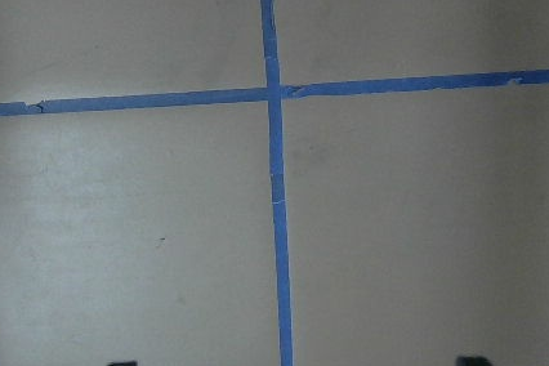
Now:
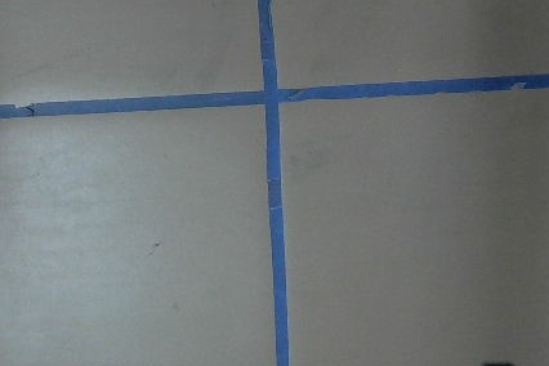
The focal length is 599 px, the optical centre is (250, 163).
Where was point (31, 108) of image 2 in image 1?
[41, 106]
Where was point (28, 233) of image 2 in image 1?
[37, 228]
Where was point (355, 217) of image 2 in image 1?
[356, 210]
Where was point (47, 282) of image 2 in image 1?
[55, 277]
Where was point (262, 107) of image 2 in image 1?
[265, 103]
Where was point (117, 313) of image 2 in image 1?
[124, 307]
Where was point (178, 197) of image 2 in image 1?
[183, 192]
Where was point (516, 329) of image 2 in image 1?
[515, 320]
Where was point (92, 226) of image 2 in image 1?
[99, 220]
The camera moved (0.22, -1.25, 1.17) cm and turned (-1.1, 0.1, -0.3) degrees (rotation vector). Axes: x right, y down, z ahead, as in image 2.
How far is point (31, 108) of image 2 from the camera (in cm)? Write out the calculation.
Same point in image 1: (41, 106)
Lens distortion: small
With the camera's turn undone = (41, 106) rotated by (1.1, -0.1, 0.3) degrees = (40, 93)
Disparity in y = 93 - 108 = -15 px
Pixels from centre = 93 - 163 = -70 px
Depth = (focal length * move down - pixels from centre * move ahead) / disparity = (599 * (-1.25) - (-70) * 1.17) / (-15) = (-748.75 - (-81.9)) / (-15) = -666.85 / (-15) = 44.5 cm
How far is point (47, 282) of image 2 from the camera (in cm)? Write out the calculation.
Same point in image 1: (55, 277)
Lens distortion: small
With the camera's turn undone = (55, 277) rotated by (1.1, -0.1, 0.3) degrees = (54, 264)
Disparity in y = 264 - 282 = -18 px
Pixels from centre = 264 - 163 = 101 px
Depth = (focal length * move down - pixels from centre * move ahead) / disparity = (599 * (-1.25) - 101 * 1.17) / (-18) = (-748.75 - 118.17) / (-18) = -866.92 / (-18) = 48.2 cm
